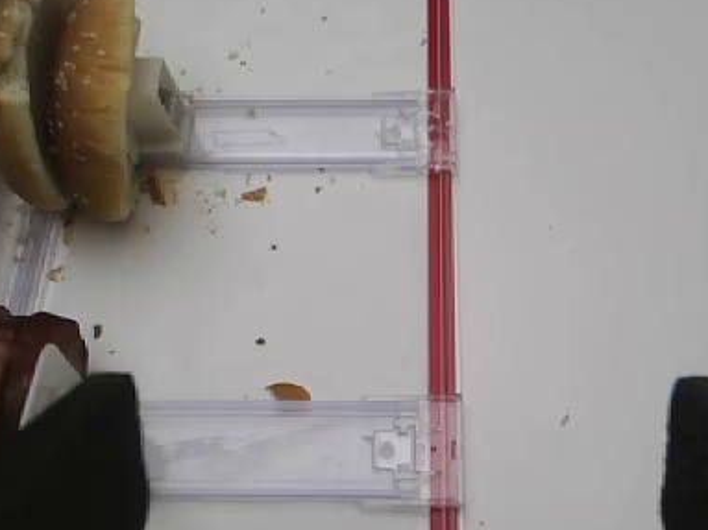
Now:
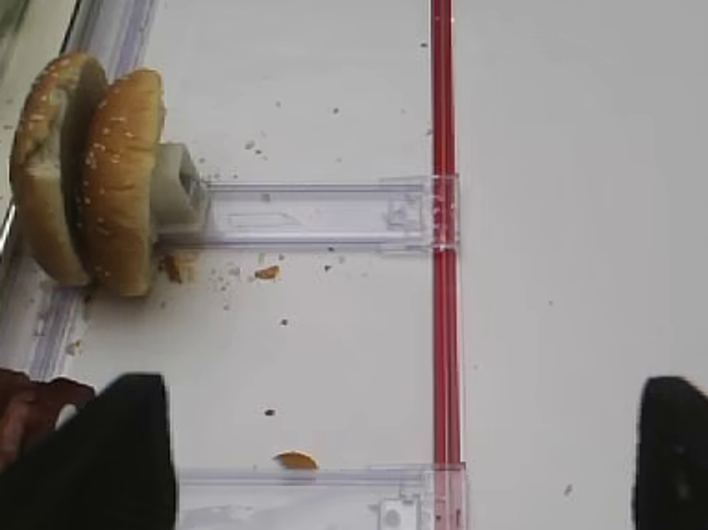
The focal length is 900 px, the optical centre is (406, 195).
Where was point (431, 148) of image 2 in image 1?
[426, 59]
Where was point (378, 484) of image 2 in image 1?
[372, 416]
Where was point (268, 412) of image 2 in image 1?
[259, 341]
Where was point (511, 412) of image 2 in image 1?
[508, 341]
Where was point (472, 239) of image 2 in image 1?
[468, 157]
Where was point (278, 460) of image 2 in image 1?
[269, 390]
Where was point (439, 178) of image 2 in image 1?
[434, 92]
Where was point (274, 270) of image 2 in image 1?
[262, 192]
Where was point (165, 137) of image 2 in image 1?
[141, 51]
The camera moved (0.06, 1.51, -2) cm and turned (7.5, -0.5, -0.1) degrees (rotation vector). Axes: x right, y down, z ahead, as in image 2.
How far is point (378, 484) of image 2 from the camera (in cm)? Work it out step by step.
In image 1: (372, 416)
Lens distortion: small
Without the rotation = (372, 416) rotated by (-7.5, 0.5, 0.1) degrees = (378, 546)
Shift in y = 546 − 484 = 62 px
Pixels from centre = 546 − 195 = 351 px
Depth = (focal length × move down − pixels from centre × move ahead) / shift = (900 × 1.51 − 351 × (-2)) / 62 = (1359 − (-702)) / 62 = 2061 / 62 = 33.2 cm
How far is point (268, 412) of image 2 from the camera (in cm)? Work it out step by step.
In image 1: (259, 341)
Lens distortion: small
Without the rotation = (259, 341) rotated by (-7.5, 0.5, 0.1) degrees = (262, 465)
Shift in y = 465 − 412 = 53 px
Pixels from centre = 465 − 195 = 270 px
Depth = (focal length × move down − pixels from centre × move ahead) / shift = (900 × 1.51 − 270 × (-2)) / 53 = (1359 − (-540)) / 53 = 1899 / 53 = 35.8 cm
